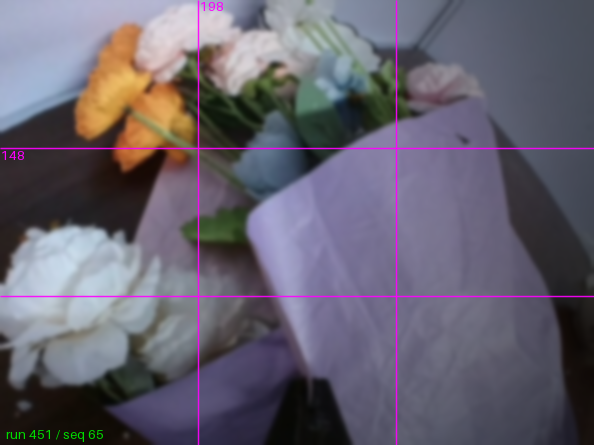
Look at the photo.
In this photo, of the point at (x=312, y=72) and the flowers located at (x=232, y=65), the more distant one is the point at (x=312, y=72).
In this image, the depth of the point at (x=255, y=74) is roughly 18.8 centimeters.
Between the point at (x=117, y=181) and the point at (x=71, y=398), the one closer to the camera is the point at (x=71, y=398).
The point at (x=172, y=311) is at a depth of 9.8 centimeters.
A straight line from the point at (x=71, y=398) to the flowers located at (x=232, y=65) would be 20.8 centimeters long.
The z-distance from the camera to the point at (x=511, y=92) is 52.6 centimeters.
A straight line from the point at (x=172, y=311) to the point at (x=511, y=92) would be 73.0 centimeters long.
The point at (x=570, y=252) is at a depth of 42.8 centimeters.
